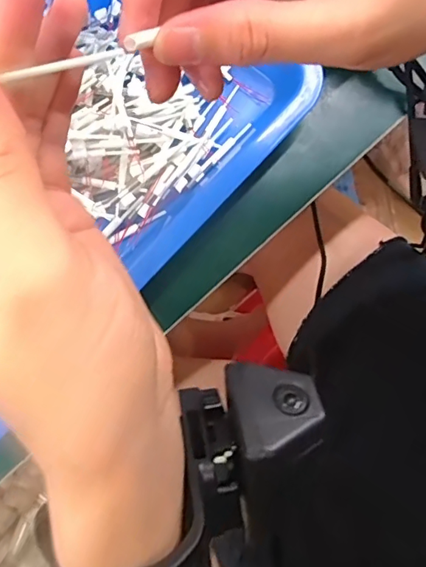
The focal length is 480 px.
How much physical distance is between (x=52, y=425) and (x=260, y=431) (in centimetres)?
7.2

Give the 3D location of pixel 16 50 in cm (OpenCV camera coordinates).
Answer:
(-5.1, -6.0, 10.9)

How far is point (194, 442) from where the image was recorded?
7.17 inches

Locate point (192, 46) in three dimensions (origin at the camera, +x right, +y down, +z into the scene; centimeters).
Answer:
(-0.6, -7.0, 13.0)

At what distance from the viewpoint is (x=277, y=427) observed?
170mm

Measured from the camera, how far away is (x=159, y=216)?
307 mm

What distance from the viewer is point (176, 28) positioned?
5.00 inches

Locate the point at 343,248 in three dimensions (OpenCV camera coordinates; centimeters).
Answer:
(13.1, -4.3, 52.4)

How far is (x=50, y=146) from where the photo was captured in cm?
15.3

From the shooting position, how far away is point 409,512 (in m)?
0.414

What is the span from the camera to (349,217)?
0.538 meters

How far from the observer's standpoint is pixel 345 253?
0.524 m

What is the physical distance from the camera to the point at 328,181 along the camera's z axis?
32.7cm
